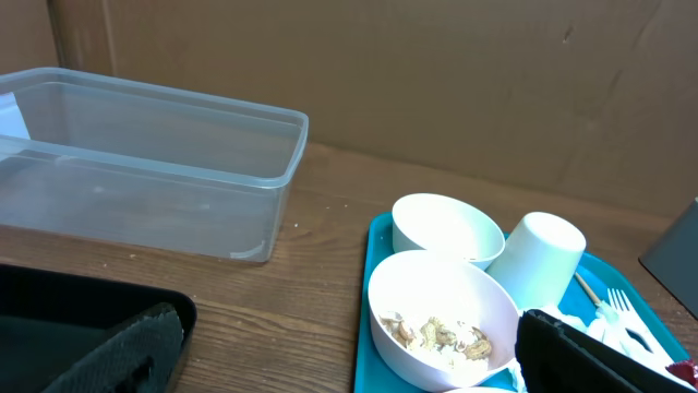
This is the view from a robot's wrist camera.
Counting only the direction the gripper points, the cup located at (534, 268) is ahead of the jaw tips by nineteen centimetres.
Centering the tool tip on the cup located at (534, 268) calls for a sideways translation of seventeen centimetres right.
